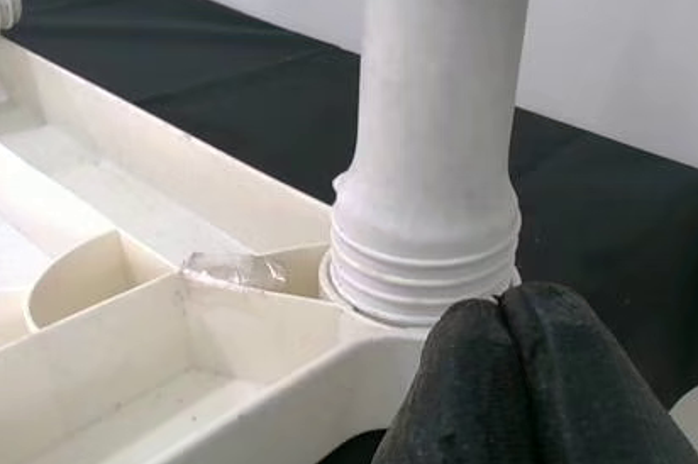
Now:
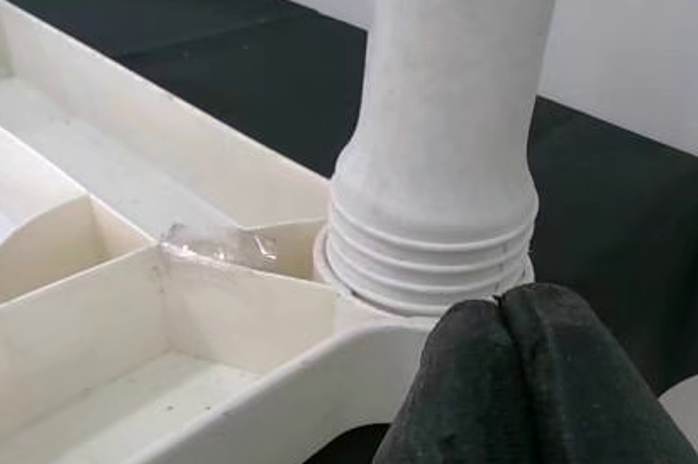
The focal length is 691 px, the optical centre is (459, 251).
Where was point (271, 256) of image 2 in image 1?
[281, 278]
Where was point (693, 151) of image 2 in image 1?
[695, 163]
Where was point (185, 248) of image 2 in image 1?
[204, 273]
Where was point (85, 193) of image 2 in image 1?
[114, 228]
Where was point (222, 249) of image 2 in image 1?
[237, 273]
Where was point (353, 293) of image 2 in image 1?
[354, 309]
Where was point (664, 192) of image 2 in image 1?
[665, 204]
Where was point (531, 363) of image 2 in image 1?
on the gripper
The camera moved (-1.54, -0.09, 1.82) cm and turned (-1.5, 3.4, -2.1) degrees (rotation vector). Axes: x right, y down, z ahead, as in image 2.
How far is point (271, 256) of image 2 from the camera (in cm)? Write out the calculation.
Match in image 1: (281, 278)
Lens distortion: small
Corrected for the turn = (281, 278) rotated by (1.5, -3.4, 2.1) degrees = (236, 253)
Shift in x = 236 - 271 = -35 px
Pixels from centre = 236 - 459 = -223 px
Depth = (focal length * move right - pixels from centre * move ahead) / shift = (691 * (-1.54) - (-223) * 1.82) / (-35) = (-1064.14 - (-405.86)) / (-35) = -658.28 / (-35) = 18.8 cm
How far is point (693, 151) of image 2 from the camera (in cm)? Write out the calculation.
Match in image 1: (695, 163)
Lens distortion: small
Corrected for the turn = (695, 163) rotated by (1.5, -3.4, 2.1) degrees = (654, 154)
Shift in x = 654 - 693 = -39 px
Pixels from centre = 654 - 459 = 195 px
Depth = (focal length * move right - pixels from centre * move ahead) / shift = (691 * (-1.54) - 195 * 1.82) / (-39) = (-1064.14 - 354.9) / (-39) = -1419.04 / (-39) = 36.4 cm
